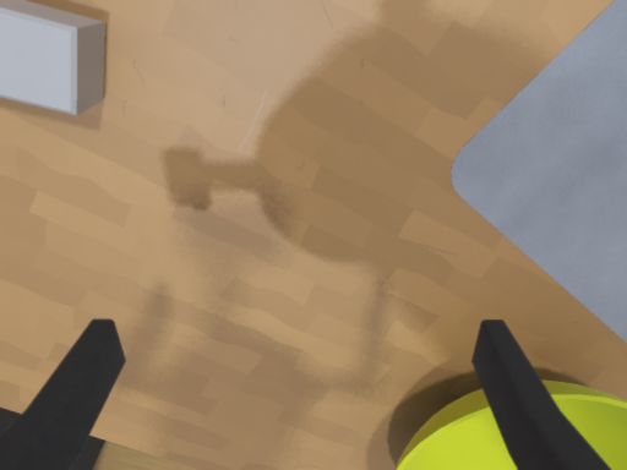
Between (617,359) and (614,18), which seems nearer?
(614,18)

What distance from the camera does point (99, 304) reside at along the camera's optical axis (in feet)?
0.734

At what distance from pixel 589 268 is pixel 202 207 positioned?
18.3 centimetres

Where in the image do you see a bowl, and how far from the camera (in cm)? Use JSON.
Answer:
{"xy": [488, 444], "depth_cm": 27.3}

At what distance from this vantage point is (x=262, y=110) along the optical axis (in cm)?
17.7

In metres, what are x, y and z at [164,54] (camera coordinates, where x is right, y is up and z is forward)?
(-0.055, 0.067, 0.167)

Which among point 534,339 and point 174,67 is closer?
point 174,67

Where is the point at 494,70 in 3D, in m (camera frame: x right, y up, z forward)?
(0.068, 0.062, 0.170)

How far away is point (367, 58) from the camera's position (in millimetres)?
168

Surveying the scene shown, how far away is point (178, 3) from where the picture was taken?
0.159m

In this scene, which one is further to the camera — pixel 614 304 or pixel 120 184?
pixel 614 304

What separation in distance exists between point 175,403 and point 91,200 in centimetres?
13.0

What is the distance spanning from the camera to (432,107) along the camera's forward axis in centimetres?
17.7

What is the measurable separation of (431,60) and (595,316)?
15.8 centimetres

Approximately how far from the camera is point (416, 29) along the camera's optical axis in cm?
16.3

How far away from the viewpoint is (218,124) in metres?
0.180

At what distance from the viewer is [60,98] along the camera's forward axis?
0.492ft

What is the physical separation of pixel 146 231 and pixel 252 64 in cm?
8.9
